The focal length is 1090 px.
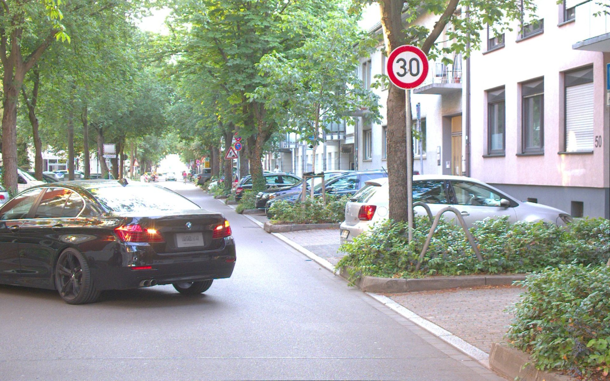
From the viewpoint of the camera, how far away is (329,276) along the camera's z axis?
54.2ft

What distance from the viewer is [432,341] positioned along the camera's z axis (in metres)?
10.1

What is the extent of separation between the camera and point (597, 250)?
578 inches

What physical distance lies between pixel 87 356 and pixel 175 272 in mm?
3226

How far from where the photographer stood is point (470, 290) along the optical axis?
13853 millimetres

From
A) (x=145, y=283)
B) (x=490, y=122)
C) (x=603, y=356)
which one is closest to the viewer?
(x=603, y=356)

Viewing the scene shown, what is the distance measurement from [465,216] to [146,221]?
6.86 meters

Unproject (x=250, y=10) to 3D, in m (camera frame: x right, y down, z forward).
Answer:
(-1.92, -6.38, 39.74)

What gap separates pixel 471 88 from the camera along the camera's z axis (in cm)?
3450

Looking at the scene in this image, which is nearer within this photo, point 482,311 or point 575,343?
point 575,343

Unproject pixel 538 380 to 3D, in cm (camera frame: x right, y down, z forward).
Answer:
(163, 134, 753)

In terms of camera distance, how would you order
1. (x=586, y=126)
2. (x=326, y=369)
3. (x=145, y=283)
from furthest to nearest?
(x=586, y=126)
(x=145, y=283)
(x=326, y=369)

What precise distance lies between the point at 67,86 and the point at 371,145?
16056mm

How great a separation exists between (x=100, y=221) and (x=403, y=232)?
464 cm

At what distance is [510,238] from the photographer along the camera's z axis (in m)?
15.9

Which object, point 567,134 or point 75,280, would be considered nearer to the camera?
point 75,280

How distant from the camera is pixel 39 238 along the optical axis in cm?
1326

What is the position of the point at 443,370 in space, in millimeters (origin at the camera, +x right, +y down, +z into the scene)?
(1102, 1434, 8514)

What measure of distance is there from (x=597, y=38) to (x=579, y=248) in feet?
28.9

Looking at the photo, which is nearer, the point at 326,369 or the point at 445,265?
the point at 326,369

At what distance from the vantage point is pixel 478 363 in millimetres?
8980

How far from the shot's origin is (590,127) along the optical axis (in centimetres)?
2481

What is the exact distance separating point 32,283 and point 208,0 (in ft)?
76.0
